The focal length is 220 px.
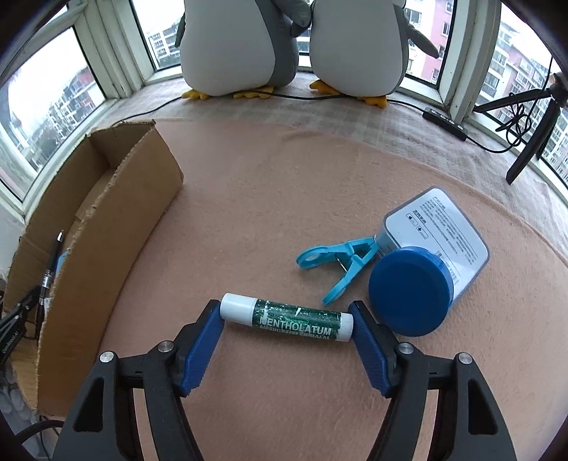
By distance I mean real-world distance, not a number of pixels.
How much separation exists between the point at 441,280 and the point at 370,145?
0.151 metres

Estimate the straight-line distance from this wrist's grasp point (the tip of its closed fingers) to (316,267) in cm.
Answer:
3.0

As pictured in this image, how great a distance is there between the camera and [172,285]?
13.8cm

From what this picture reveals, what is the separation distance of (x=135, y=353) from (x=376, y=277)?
6.67 inches

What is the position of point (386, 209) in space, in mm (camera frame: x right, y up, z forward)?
(77, 28, 152)

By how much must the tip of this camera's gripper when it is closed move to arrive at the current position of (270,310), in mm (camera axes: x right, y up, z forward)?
(-9, 4, -22)

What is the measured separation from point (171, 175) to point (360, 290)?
0.542ft

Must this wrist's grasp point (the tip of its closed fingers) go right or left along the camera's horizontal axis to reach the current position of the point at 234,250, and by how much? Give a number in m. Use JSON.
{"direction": "left", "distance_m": 0.035}

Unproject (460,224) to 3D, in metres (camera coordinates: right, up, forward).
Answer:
(0.121, 0.015, 0.115)

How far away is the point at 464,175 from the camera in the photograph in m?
0.166

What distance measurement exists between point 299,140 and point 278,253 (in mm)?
116

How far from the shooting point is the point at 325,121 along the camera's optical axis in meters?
0.208

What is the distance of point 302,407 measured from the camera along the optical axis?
3.96 inches

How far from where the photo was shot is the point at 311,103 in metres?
0.228

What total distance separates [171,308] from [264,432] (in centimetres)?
10.1

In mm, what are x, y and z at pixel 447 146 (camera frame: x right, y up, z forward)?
(194, 119, 187)

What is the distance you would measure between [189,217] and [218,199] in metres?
0.028

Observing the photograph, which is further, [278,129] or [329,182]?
[278,129]

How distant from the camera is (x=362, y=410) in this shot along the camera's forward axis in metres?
0.096

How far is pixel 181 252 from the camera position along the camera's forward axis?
149mm

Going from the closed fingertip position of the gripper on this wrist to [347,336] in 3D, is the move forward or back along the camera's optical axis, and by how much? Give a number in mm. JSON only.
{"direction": "back", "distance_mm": 27}

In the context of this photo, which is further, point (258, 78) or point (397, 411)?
point (258, 78)

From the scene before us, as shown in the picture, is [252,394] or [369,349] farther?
[252,394]

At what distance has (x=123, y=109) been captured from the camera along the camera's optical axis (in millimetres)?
328

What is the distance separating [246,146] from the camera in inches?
7.62

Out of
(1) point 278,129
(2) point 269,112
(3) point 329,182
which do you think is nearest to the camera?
(3) point 329,182

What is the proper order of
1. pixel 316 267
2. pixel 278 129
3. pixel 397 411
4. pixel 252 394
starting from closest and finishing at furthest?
pixel 397 411 < pixel 252 394 < pixel 316 267 < pixel 278 129
